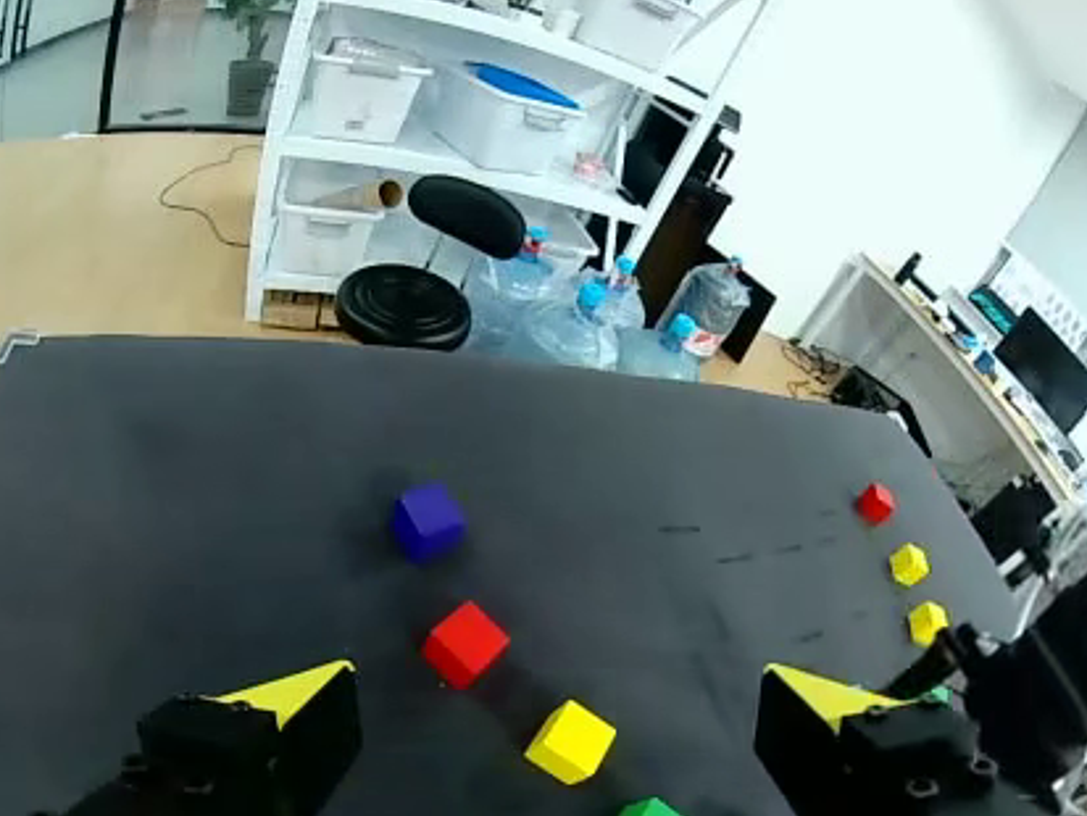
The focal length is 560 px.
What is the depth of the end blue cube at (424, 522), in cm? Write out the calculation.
Physical span: about 3.9 cm
Endpoints: (396, 536), (457, 506)
Apparent span = sqrt((457 - 396)^2 + (536 - 506)^2) = 68 px
Distance from the camera = focal length * physical span / apparent span = 560 * 3.9 / 68 = 32.1 cm
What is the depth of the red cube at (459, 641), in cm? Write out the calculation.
Physical span: about 3.1 cm
Endpoints: (440, 622), (485, 667)
Apparent span = sqrt((485 - 440)^2 + (667 - 622)^2) = 64 px
Distance from the camera = focal length * physical span / apparent span = 560 * 3.1 / 64 = 27.1 cm
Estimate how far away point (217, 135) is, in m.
2.17
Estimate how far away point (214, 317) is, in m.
1.38
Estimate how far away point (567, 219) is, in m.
1.73
